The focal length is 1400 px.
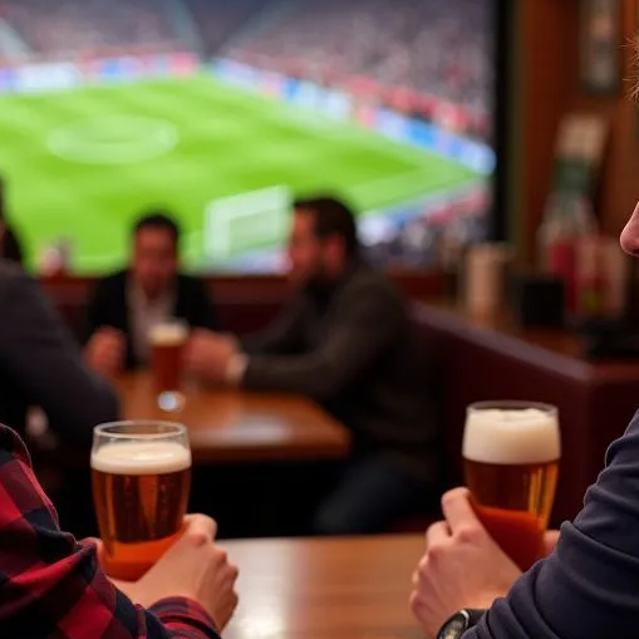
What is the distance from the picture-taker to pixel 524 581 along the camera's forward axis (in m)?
1.28

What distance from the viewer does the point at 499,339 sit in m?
4.69

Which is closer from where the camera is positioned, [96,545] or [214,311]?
[96,545]

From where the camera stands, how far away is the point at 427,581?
1.66 metres

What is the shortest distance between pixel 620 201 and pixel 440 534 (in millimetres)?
4181

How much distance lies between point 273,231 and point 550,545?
474 centimetres

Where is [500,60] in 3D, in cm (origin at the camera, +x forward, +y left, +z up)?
(645, -84, 120)

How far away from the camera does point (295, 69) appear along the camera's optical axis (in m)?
6.60

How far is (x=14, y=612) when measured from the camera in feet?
3.67

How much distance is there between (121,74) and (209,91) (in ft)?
1.36

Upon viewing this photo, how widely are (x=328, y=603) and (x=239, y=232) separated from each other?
468 centimetres

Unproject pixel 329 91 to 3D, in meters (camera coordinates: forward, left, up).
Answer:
(6.64, -0.05, 1.09)

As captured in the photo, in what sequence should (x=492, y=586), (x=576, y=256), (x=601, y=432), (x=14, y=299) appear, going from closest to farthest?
(x=492, y=586) → (x=14, y=299) → (x=601, y=432) → (x=576, y=256)

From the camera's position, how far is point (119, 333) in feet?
15.5

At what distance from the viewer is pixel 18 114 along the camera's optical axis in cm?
636

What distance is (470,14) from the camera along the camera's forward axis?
651 cm

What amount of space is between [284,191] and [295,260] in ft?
5.44

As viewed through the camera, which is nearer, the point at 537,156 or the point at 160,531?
the point at 160,531

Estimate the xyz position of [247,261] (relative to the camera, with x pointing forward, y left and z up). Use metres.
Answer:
(6.44, 0.33, 0.27)

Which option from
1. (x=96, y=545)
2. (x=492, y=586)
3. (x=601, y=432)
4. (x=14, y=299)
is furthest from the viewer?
(x=601, y=432)

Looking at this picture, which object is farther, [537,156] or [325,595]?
[537,156]

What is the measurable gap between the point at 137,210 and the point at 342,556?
14.9 ft

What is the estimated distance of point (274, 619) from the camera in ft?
5.94
